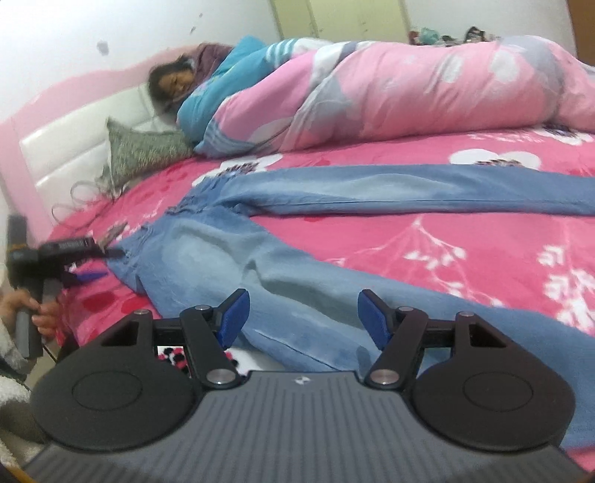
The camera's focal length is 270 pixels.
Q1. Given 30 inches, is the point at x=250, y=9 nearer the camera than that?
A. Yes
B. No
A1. B.

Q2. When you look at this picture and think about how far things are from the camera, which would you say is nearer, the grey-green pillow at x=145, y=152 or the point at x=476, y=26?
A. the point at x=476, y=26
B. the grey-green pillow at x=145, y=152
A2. B.

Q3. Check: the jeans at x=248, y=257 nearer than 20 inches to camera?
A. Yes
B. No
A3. A.

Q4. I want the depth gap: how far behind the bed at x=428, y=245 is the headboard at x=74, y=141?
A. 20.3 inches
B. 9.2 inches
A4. A.

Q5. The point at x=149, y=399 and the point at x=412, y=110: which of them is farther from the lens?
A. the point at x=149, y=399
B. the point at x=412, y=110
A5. B.

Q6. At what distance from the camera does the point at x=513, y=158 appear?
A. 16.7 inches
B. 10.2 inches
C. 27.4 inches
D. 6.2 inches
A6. A.

